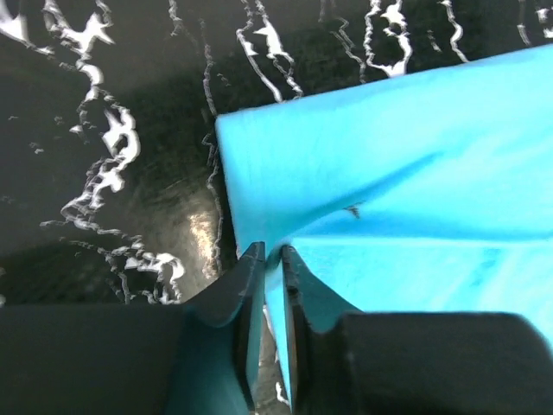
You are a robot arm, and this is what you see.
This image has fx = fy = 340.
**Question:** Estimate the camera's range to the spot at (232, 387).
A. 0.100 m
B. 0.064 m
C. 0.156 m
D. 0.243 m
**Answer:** B

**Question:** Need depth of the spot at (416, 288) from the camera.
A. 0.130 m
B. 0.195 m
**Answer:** B

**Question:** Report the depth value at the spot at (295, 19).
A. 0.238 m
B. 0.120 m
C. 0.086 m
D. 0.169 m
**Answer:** D

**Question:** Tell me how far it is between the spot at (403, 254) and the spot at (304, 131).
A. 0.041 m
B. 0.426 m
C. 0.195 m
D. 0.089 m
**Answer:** D

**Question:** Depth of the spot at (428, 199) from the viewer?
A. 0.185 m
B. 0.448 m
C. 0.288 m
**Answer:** A

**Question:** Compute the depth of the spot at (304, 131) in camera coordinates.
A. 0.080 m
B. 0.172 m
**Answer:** B

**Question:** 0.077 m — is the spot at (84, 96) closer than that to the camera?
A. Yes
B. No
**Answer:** B

